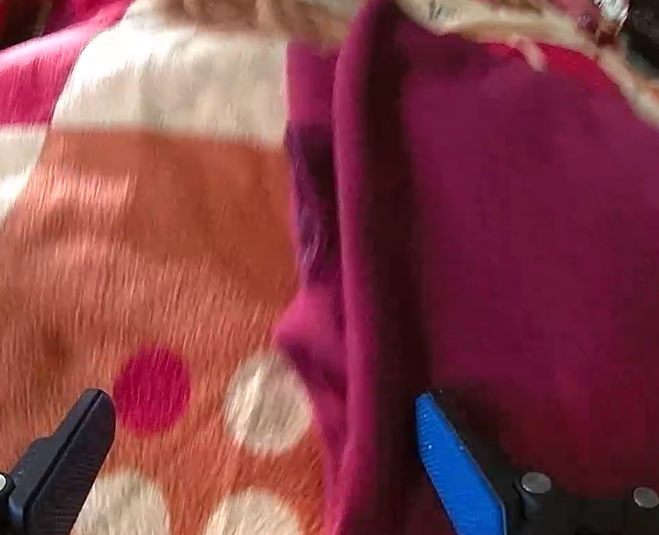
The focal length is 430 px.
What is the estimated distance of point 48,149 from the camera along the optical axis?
17.3cm

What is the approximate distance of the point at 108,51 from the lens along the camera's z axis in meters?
0.199

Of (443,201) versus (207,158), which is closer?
(443,201)

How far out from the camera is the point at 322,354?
14.1cm

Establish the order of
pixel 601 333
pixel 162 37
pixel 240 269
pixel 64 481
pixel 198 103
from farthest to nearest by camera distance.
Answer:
pixel 162 37
pixel 198 103
pixel 240 269
pixel 601 333
pixel 64 481

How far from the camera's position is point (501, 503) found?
68 mm

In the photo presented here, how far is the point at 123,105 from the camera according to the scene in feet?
0.609

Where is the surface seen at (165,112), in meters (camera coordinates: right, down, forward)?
(-0.078, -0.077, 0.188)

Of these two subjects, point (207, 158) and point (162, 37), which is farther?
point (162, 37)

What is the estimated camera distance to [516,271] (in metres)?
0.141

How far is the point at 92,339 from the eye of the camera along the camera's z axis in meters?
0.135

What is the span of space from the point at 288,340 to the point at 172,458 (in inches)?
2.23

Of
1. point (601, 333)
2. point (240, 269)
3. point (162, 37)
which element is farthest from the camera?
point (162, 37)

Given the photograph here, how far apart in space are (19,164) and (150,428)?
14.8cm

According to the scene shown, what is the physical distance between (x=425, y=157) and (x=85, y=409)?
142 millimetres

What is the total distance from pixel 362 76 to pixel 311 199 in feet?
0.198

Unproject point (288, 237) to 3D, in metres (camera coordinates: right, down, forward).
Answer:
(-0.017, -0.013, 0.179)

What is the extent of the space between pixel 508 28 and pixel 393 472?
46.2 centimetres

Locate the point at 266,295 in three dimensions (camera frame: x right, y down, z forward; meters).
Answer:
(-0.024, 0.011, 0.165)

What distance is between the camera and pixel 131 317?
145mm

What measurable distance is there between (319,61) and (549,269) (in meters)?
0.139

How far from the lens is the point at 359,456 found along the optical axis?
109 millimetres

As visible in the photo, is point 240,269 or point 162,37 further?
point 162,37
